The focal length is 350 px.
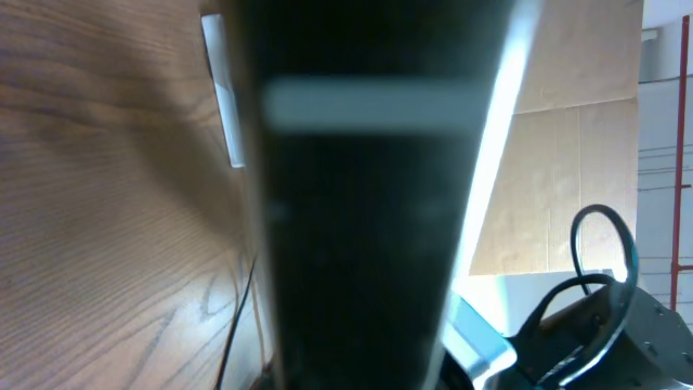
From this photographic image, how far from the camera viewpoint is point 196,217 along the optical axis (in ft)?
1.357

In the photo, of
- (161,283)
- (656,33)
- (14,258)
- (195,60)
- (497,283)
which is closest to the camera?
(14,258)

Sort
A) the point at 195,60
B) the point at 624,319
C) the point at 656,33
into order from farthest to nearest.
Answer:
the point at 656,33 → the point at 195,60 → the point at 624,319

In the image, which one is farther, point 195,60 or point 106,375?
point 195,60

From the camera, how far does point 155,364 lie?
1.067 feet

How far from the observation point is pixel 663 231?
2.556 metres

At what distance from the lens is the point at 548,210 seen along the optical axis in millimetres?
867

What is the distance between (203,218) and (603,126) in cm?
87.3

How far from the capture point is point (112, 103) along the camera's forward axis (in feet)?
1.006

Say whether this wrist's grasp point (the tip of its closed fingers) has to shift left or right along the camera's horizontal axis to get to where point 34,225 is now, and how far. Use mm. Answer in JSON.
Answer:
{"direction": "left", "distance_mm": 209}

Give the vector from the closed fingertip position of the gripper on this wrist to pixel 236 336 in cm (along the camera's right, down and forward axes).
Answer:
(-15.3, 15.8, 38.2)

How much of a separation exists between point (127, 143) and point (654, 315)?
1.342ft

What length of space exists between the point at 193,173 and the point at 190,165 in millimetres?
11

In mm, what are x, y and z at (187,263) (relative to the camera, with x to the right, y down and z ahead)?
(-179, 76, 389)

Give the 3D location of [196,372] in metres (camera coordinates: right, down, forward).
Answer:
(-0.169, 0.195, 0.385)

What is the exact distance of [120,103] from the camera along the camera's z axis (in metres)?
0.316

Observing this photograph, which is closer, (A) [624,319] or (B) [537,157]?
(A) [624,319]

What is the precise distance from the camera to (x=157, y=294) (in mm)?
339

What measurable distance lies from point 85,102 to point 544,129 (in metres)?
0.876

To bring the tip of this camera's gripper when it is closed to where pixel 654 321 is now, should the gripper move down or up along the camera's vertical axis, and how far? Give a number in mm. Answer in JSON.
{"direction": "down", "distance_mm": 35}

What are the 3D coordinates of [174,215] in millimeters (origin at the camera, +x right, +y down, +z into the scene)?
(-187, 21, 376)

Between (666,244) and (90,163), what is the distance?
3443mm

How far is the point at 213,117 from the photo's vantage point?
1.564 feet

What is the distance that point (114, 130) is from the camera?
30.5cm

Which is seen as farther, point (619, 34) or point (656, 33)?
point (656, 33)

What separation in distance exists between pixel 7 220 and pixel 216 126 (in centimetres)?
28.8

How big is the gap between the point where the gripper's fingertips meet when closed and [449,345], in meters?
0.076
